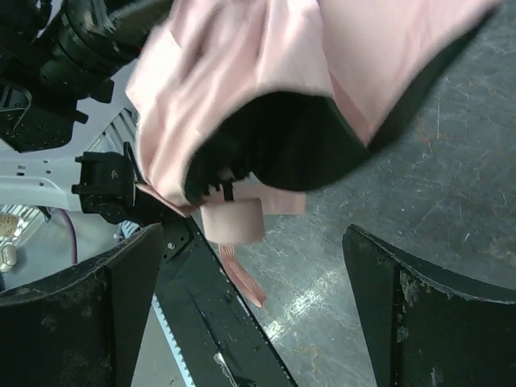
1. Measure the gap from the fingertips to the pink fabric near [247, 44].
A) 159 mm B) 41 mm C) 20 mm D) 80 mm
D
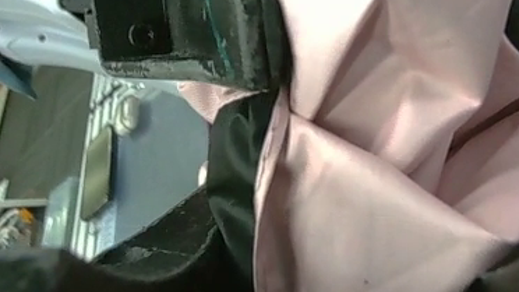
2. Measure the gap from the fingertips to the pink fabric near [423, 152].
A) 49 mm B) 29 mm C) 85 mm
C
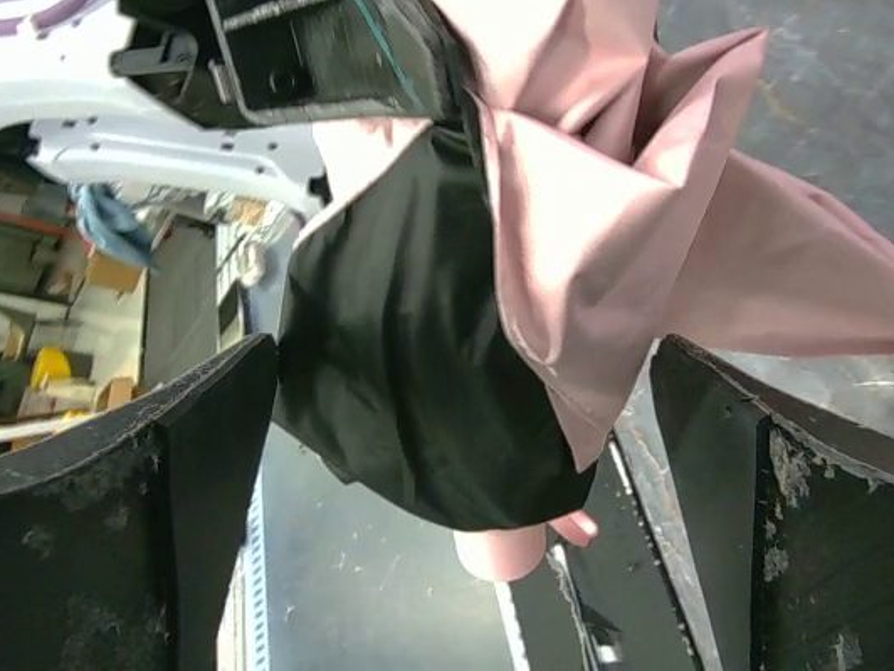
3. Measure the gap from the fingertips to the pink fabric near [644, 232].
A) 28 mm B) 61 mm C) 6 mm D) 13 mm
B
